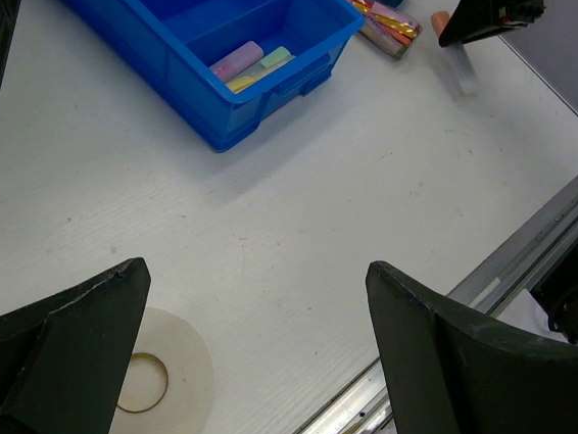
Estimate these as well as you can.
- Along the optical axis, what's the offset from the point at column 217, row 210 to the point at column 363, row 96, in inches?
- 4.8 in
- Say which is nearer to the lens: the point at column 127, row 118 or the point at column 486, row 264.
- The point at column 127, row 118
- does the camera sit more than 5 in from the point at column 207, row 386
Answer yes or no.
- Yes
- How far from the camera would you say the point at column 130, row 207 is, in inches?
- 13.6 in
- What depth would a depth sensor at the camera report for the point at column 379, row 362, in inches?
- 14.1 in
